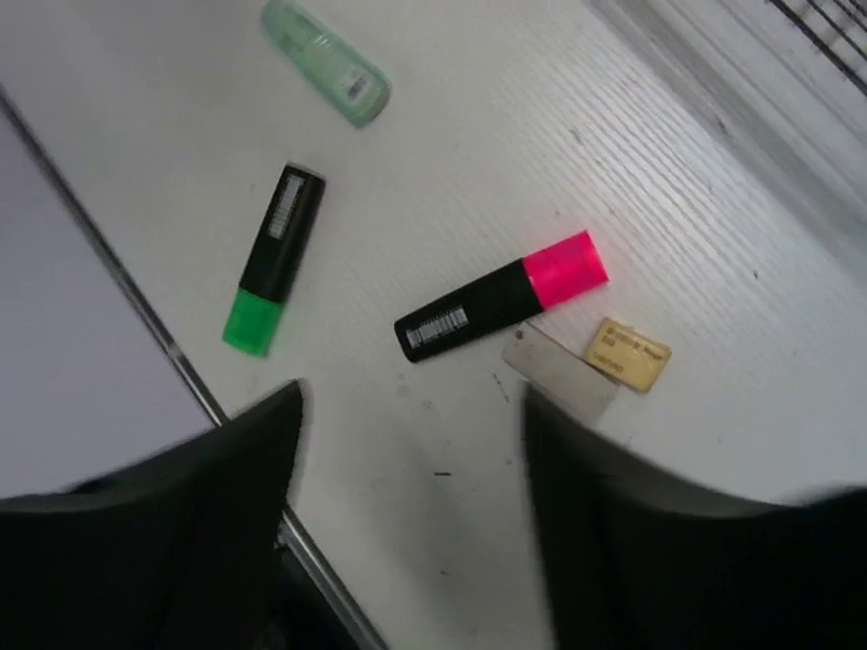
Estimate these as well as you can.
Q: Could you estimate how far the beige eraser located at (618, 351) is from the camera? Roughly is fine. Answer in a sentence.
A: The camera sees the beige eraser located at (618, 351) at a depth of 24 centimetres.
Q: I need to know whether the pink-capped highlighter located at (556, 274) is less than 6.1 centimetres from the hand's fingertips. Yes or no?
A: No
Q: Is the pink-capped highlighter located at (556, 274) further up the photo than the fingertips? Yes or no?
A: Yes.
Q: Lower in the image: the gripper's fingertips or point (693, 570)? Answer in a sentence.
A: In the image, point (693, 570) appears lower than the gripper's fingertips.
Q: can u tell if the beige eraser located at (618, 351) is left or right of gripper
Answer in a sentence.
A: Relative to the gripper, the beige eraser located at (618, 351) is on the right.
